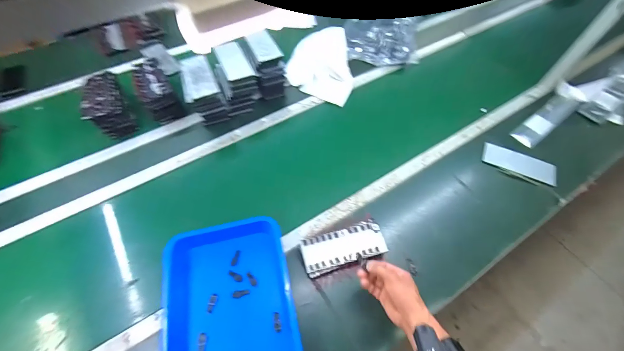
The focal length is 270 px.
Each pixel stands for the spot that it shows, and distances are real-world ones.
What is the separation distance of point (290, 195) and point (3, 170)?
92.1cm

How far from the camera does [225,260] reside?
0.660m

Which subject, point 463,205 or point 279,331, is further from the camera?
point 463,205

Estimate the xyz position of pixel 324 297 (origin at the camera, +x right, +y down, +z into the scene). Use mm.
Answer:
(29, 284, 636)

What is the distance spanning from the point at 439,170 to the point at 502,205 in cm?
20.3

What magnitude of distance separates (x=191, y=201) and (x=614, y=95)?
4.768 feet

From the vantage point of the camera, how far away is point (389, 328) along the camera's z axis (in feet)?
1.959

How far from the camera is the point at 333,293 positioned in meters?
0.640

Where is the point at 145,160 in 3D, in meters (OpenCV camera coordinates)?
(-0.515, -0.046, 0.847)

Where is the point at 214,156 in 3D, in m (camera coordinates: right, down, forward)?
(-0.288, -0.056, 0.809)

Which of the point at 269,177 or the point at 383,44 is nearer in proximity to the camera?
the point at 269,177

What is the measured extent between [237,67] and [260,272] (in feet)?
2.691

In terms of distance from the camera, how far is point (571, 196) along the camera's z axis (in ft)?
2.491

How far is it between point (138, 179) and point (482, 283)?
146.1 cm

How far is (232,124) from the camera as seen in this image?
917 millimetres

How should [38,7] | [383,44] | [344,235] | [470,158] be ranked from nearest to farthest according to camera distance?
[38,7] < [344,235] < [470,158] < [383,44]

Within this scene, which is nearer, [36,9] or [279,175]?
[36,9]

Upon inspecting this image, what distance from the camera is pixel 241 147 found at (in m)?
0.848

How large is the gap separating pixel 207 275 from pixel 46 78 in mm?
1032

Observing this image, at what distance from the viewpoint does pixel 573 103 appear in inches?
36.32

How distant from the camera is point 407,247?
3.245ft

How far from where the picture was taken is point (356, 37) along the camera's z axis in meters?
1.079

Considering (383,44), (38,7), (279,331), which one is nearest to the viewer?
(38,7)
